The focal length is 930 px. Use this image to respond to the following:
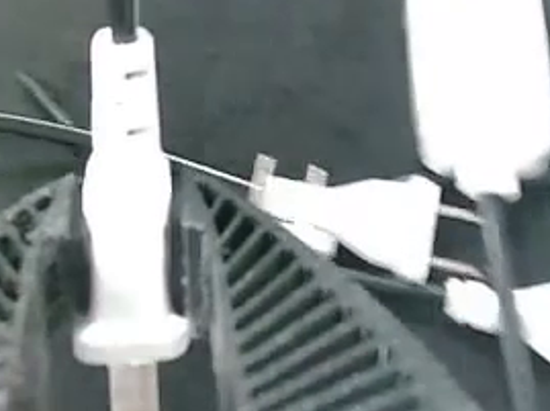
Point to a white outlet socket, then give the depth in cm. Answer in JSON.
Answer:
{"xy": [481, 76], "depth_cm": 22.6}

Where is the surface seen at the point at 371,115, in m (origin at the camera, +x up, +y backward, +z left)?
(0.024, -0.246, -0.025)

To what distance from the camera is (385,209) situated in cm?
22.7

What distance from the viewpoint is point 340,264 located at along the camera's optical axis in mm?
234

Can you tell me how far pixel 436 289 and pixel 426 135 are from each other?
0.037 m

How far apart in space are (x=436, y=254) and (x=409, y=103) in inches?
1.59

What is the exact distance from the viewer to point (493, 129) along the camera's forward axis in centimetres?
22.3

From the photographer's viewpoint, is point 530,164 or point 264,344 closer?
point 264,344

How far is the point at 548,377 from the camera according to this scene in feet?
0.736

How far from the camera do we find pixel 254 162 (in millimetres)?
243

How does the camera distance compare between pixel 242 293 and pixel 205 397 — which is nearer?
pixel 242 293

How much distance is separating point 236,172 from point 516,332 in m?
0.076

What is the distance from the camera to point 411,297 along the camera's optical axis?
231 millimetres

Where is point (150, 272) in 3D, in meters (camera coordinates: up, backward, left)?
(-0.009, -0.126, 0.017)

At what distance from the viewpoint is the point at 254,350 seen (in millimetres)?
100

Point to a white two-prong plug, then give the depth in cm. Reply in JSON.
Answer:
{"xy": [123, 289], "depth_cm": 12.6}

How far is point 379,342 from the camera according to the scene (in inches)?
3.95

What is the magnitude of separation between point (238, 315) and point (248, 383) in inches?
0.44

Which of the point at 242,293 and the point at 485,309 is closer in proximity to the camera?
the point at 242,293
